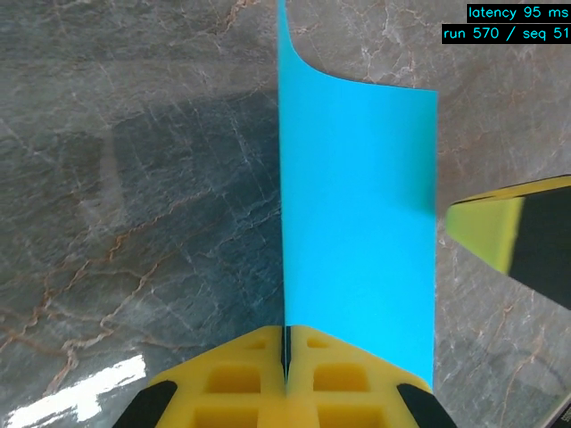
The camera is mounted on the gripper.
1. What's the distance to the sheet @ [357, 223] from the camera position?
about 0.170 m
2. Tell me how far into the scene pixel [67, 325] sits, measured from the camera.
about 0.109 m
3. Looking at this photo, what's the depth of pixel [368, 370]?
about 0.068 m
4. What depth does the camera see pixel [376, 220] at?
about 0.178 m
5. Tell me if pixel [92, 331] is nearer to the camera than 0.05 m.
no
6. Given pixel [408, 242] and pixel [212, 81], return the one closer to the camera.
pixel [212, 81]
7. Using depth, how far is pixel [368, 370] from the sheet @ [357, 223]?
about 0.108 m
